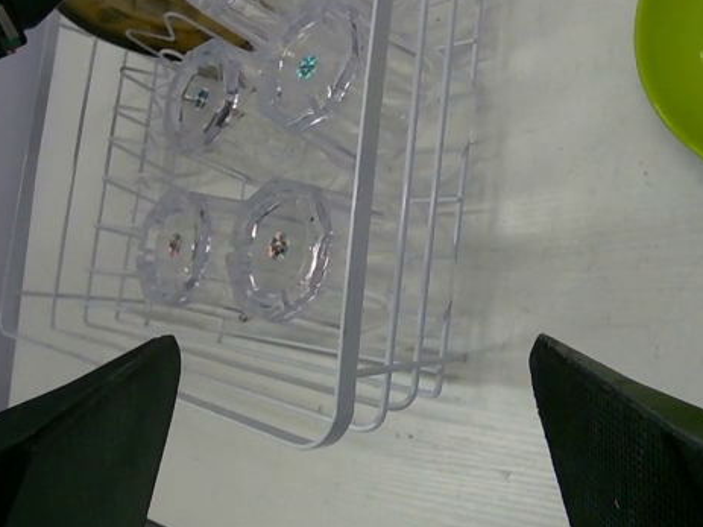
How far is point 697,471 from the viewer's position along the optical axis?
0.075 meters

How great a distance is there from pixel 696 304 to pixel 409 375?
156 mm

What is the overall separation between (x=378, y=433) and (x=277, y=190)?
0.166 meters

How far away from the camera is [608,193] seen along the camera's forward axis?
0.908 ft

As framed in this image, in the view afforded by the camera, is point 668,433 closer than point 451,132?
Yes

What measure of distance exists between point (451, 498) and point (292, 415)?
0.132 m

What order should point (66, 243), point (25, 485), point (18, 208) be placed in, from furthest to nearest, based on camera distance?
1. point (18, 208)
2. point (66, 243)
3. point (25, 485)

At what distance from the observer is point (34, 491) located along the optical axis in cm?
8.3

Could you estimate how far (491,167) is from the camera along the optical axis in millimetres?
323

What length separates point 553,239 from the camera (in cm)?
29.3

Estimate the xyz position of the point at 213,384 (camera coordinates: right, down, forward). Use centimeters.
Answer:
(-10.9, 9.6, 47.3)

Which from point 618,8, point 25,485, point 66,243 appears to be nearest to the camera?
point 25,485

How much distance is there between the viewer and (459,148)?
1.112ft

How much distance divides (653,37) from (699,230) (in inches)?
3.33

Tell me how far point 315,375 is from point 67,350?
0.395m

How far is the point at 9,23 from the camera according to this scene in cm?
35.3

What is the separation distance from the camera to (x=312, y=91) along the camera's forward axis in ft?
0.874

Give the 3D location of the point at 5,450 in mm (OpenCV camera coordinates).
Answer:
(-45, 24, 78)

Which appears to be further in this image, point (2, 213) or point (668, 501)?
point (2, 213)

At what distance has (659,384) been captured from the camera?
25.3 cm

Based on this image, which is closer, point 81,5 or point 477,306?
point 477,306

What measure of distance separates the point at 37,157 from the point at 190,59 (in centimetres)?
60.8

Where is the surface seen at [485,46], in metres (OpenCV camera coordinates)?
(0.076, -0.123, 0.334)
